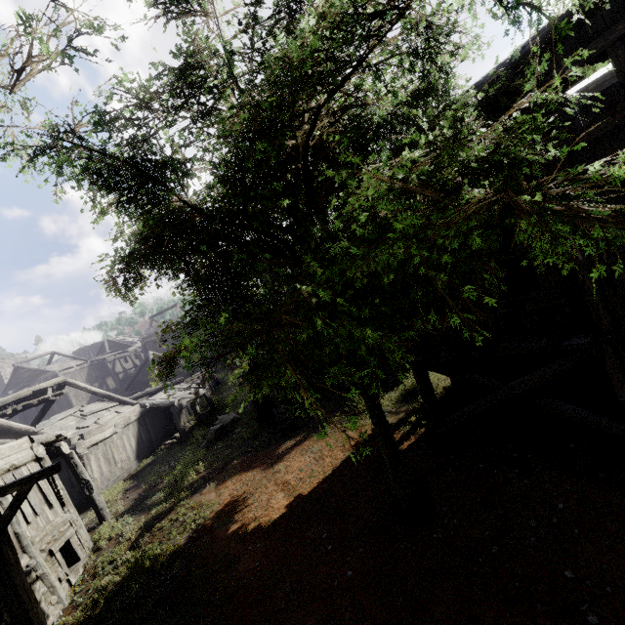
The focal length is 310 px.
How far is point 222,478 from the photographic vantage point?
1345 cm

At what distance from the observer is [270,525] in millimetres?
9406

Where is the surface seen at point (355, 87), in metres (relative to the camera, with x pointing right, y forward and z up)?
(0.60, 4.28, 3.08)

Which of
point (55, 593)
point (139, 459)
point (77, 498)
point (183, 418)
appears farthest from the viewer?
point (183, 418)

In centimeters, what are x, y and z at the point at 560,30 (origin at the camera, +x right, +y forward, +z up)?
(210, 265, 239)

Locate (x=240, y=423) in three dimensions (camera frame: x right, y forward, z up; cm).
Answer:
(-440, 1914, -679)

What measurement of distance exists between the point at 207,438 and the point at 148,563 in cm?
835

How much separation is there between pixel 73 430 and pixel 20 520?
28.1 feet

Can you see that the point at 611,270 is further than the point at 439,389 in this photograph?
No

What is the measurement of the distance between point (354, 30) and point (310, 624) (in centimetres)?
956

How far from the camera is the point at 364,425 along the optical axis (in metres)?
13.1

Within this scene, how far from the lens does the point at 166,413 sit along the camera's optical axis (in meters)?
22.6

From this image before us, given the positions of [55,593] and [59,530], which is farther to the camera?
[59,530]

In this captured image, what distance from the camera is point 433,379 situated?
13.6 metres

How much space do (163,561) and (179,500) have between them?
3350 mm

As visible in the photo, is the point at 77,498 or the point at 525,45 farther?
the point at 77,498

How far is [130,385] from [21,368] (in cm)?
2046

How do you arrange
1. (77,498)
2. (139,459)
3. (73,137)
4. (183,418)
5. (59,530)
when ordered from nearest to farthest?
(73,137) < (59,530) < (77,498) < (139,459) < (183,418)

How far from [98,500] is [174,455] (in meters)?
5.02

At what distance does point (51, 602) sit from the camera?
8.84m

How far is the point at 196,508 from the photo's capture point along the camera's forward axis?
11.8m

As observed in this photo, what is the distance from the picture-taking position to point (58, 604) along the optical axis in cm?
902

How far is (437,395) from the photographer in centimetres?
1269
